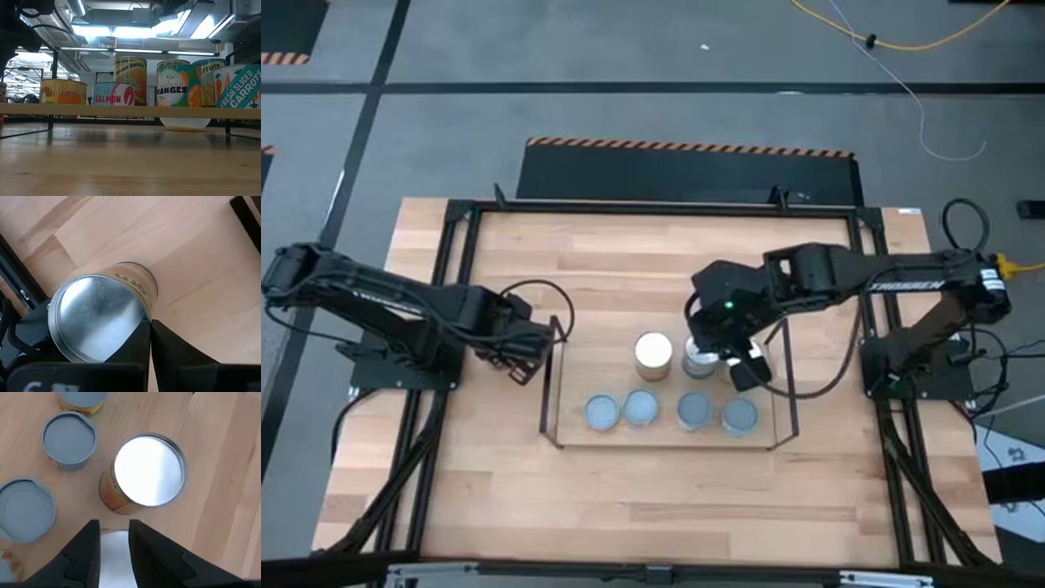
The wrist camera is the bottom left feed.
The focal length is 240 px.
To be level with the can located at (112, 575), the gripper must still advance 2.6 inches.
Aligning the fingers with the can located at (112, 575), as seen in the wrist camera, takes a vertical move of 3.0 inches down.
